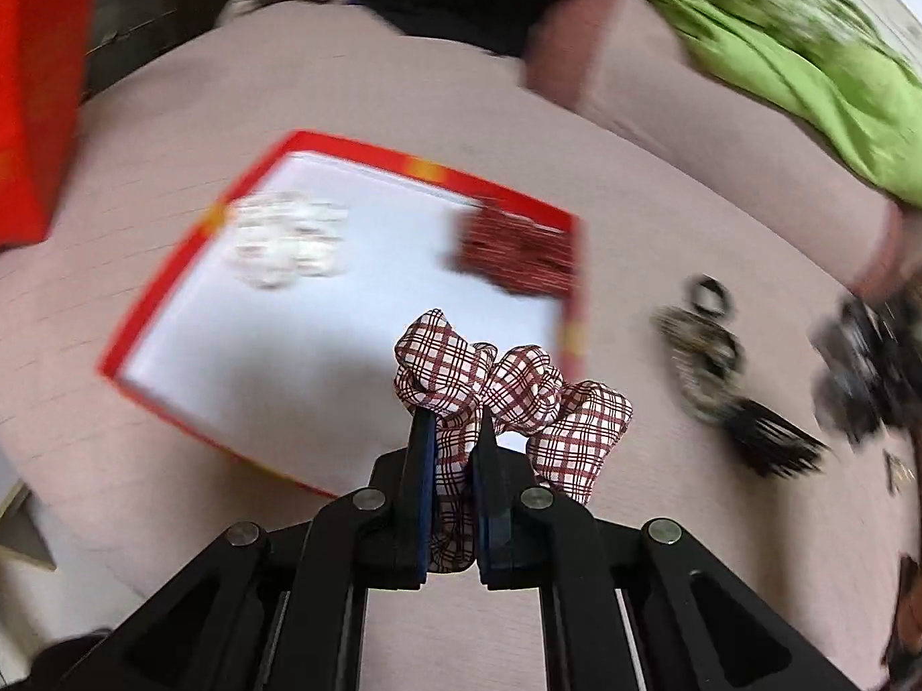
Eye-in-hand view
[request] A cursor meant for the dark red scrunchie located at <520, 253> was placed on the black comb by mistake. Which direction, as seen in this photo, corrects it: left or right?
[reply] left
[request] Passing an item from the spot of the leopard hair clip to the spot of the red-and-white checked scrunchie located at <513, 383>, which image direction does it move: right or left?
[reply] left
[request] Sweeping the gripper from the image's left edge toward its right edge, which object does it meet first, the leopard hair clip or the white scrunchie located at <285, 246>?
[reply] the white scrunchie
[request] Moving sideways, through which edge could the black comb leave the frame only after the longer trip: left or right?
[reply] left
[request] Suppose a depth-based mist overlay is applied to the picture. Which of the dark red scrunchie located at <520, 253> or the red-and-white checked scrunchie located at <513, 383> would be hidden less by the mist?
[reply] the red-and-white checked scrunchie
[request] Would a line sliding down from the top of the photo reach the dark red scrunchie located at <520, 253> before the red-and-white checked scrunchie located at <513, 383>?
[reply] yes
